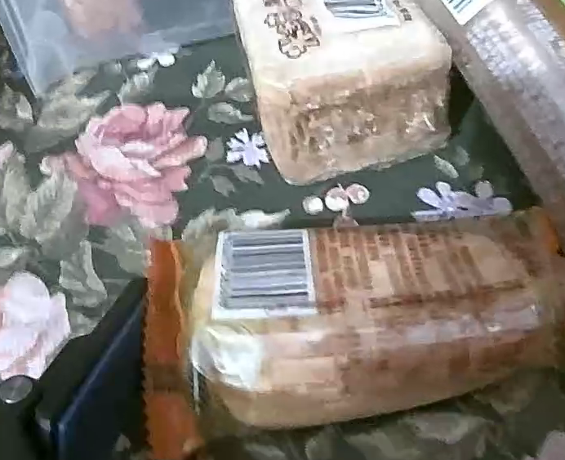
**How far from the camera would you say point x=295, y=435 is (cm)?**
About 10.3 cm

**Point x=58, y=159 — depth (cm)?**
About 16.0 cm

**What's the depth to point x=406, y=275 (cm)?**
About 10.2 cm

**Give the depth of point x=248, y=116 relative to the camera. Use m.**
About 0.167 m

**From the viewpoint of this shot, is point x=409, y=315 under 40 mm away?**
No

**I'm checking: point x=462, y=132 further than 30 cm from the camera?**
No

